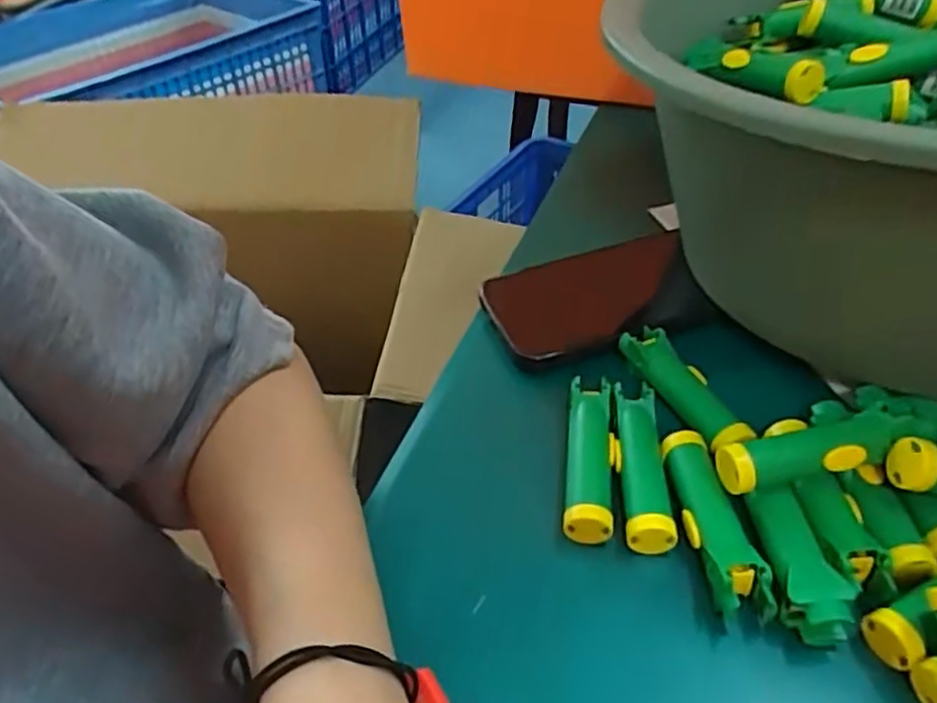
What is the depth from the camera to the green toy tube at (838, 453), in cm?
28.4
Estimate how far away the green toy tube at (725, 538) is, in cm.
28.7
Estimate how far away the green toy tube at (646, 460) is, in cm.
31.0
